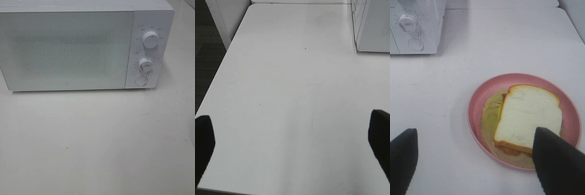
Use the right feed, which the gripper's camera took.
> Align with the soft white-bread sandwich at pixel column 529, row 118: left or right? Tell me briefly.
I'm going with right.
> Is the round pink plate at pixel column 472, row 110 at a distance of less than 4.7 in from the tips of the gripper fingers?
no
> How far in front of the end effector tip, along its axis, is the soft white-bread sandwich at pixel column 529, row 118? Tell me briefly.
8.2 in from the fingertips.
